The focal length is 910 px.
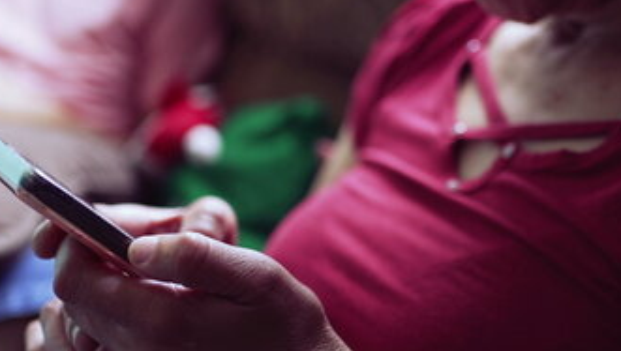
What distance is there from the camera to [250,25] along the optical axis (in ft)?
5.61

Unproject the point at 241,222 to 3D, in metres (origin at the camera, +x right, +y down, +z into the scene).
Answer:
(-0.10, 0.07, 1.34)

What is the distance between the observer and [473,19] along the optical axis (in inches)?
35.8

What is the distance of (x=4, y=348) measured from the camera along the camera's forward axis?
1.01m

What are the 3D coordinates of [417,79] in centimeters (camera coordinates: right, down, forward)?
(11, -10, 91)

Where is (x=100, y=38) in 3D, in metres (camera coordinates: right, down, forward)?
(-0.39, -0.26, 1.74)

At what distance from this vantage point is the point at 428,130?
0.81 meters

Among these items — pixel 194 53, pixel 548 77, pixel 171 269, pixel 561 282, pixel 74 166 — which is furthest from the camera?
pixel 194 53

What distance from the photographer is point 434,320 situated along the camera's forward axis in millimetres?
663

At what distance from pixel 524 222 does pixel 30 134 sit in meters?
0.85

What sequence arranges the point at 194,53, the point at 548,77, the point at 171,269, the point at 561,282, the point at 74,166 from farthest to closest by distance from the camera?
the point at 194,53
the point at 74,166
the point at 548,77
the point at 561,282
the point at 171,269

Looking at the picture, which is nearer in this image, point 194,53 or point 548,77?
point 548,77

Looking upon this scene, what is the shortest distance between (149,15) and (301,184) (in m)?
0.59

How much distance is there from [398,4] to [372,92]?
12.7 inches

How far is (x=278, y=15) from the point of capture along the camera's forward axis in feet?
5.16

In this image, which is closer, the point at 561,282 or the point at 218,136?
the point at 561,282

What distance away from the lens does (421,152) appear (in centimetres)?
80

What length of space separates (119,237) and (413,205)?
0.28 metres

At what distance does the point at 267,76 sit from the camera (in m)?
1.67

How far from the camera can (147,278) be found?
1.89 feet

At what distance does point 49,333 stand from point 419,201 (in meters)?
0.31

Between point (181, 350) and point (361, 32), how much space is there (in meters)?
0.84

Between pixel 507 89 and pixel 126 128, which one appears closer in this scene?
pixel 507 89
